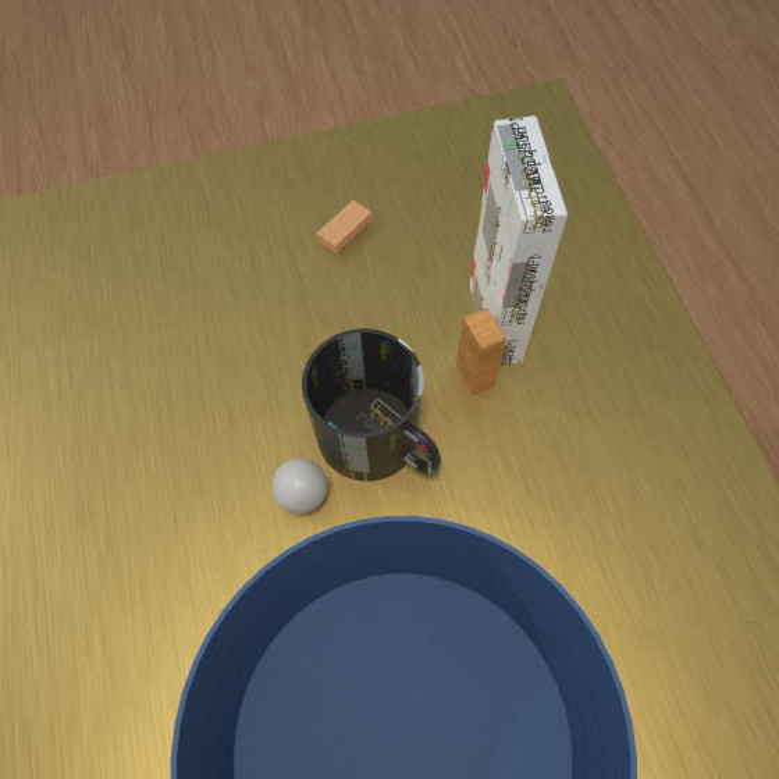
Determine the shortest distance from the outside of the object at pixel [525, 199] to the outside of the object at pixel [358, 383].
Around 8 centimetres.
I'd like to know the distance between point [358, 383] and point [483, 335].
Around 12 centimetres.
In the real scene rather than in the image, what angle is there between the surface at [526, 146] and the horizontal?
Around 0 degrees.
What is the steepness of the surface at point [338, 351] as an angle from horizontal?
Around 89 degrees.
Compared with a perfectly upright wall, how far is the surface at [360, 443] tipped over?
Around 1 degree.
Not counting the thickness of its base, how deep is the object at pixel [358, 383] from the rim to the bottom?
Around 9 centimetres.
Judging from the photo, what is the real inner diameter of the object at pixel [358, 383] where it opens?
Around 8 centimetres.
